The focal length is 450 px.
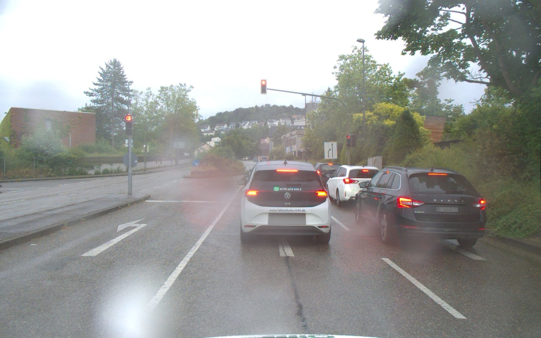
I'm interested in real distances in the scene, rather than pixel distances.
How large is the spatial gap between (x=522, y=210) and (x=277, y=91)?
76.1 feet

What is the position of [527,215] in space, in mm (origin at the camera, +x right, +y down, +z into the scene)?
(5606, 1051, 10121)

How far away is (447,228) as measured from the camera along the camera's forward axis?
7.99 meters

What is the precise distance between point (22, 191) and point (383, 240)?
2223 centimetres

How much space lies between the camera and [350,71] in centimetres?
5824

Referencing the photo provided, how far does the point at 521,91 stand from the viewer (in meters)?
13.3

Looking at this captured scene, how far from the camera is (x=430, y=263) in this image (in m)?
7.57

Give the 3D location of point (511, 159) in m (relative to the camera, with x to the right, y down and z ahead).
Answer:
(6.85, -0.19, 13.18)

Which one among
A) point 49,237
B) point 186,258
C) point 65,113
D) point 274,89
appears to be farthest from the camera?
point 65,113

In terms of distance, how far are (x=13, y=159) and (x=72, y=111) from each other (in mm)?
41542

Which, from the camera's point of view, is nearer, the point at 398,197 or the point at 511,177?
the point at 398,197

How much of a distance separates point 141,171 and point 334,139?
79.0 ft

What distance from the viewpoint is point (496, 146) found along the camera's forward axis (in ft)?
44.2

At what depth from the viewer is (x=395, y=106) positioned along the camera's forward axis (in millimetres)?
51499

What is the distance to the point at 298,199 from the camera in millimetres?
8320

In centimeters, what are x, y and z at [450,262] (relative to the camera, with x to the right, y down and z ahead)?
(292, 153, 757)

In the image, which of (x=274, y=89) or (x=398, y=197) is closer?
(x=398, y=197)

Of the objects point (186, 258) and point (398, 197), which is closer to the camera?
point (186, 258)

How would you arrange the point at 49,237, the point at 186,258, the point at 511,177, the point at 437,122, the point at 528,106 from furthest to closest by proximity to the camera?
1. the point at 437,122
2. the point at 528,106
3. the point at 511,177
4. the point at 49,237
5. the point at 186,258

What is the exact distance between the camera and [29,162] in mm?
41933

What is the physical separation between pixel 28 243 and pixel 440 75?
1540 cm

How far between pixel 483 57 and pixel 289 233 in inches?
390

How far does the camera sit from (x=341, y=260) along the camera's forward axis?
8.13 m
